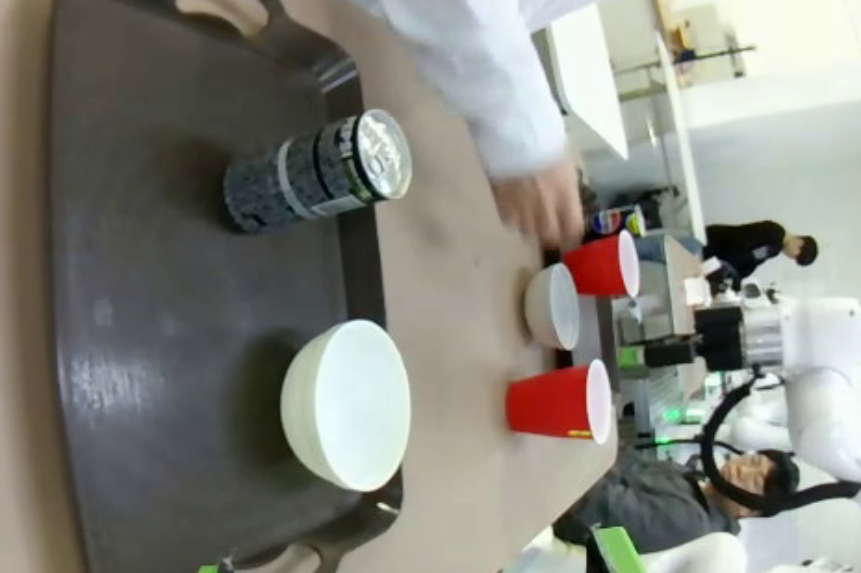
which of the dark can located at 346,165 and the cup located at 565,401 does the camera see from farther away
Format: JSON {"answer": "cup"}
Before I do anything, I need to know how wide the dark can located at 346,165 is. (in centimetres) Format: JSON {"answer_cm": 4.7}
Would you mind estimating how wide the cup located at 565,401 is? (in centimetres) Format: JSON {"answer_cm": 7.5}
